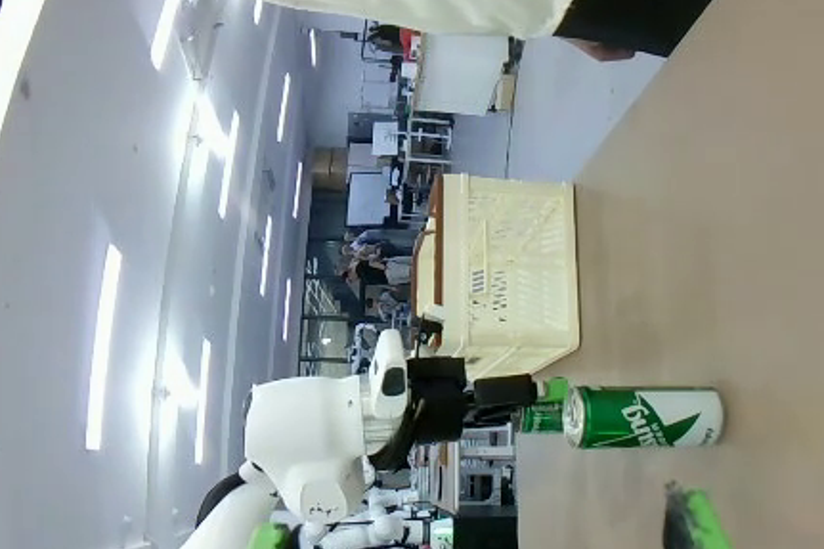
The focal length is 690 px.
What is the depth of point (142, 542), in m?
3.28
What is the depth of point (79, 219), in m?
2.59
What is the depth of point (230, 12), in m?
4.08
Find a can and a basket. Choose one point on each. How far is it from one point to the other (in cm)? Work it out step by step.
Can: at (639, 417), depth: about 55.6 cm
Basket: at (501, 270), depth: about 95.2 cm
Offset across the image: about 18.8 cm
Depth offset = 95.2 - 55.6 = 39.6 cm
Straight-line distance = sqrt(offset across the image^2 + depth offset^2) = sqrt(18.8^2 + 39.6^2) = 43.8 cm
